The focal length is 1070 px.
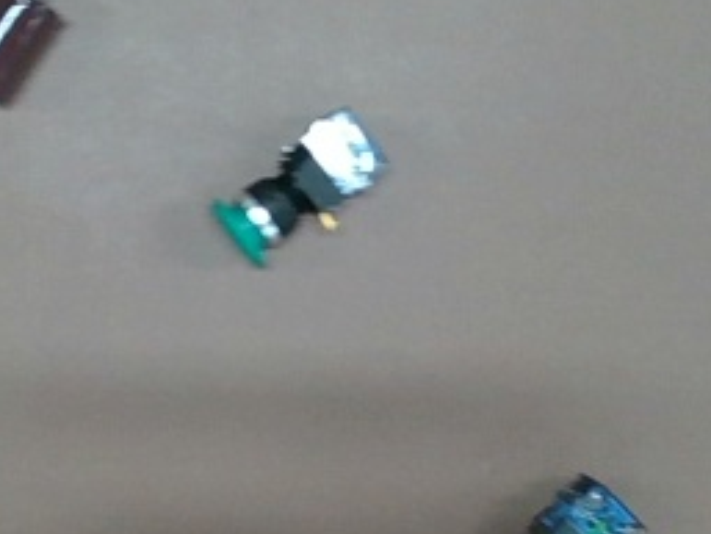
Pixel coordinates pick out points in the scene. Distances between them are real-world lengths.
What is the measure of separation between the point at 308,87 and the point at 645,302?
0.198m

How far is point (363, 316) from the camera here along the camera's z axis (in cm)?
53.3

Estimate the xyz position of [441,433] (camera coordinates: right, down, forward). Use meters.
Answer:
(0.042, 0.084, 0.541)

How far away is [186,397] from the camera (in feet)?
1.724

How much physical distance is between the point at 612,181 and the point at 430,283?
0.101 metres

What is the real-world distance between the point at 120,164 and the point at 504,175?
186mm

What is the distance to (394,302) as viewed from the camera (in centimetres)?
53.5

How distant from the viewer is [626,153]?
54.3 cm

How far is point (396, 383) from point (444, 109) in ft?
0.443

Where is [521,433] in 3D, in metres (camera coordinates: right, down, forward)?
(0.083, 0.084, 0.546)

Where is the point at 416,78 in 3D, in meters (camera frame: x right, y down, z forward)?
(0.028, -0.089, 0.529)

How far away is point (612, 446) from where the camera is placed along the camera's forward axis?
1.810ft

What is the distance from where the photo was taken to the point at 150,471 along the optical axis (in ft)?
1.726

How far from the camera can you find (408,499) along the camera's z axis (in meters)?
0.542

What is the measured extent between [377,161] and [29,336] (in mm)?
189

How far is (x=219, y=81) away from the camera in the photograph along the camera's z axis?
1.701 feet

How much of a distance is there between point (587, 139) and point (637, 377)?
0.121 m

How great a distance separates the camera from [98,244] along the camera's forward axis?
51.6 centimetres
